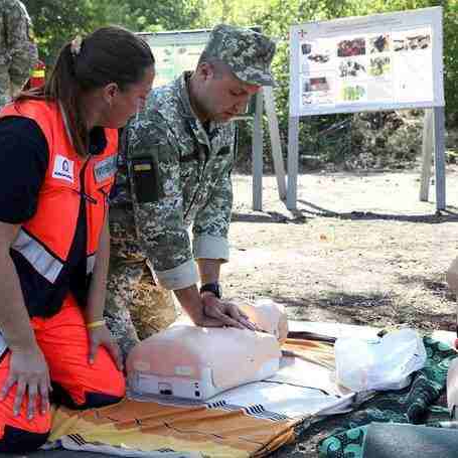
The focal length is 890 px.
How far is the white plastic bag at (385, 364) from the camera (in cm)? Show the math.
Opposite edges: (335, 369), (426, 354)
Physical size ≈ 33.4 cm
Apparent size = √((426 − 335)² + (369 − 354)²) = 92 px
Depth = focal length × physical size ÷ apparent size = 890 × 33.4 ÷ 92 = 323.1 cm
